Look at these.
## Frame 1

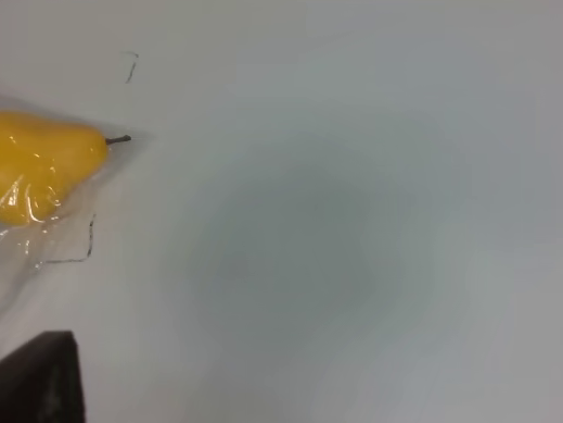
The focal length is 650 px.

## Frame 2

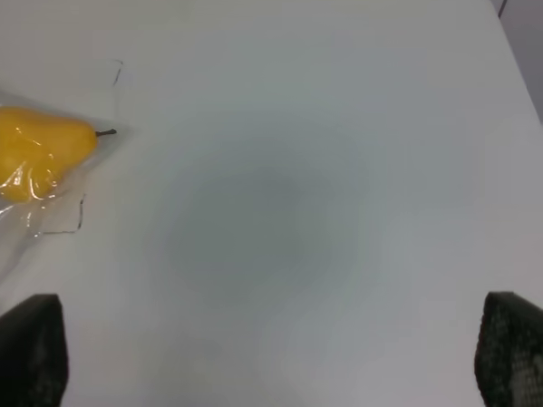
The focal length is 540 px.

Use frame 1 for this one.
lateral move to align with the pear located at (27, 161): 18 cm left
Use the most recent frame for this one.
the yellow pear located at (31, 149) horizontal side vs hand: left
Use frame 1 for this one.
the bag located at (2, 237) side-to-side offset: 21 cm left
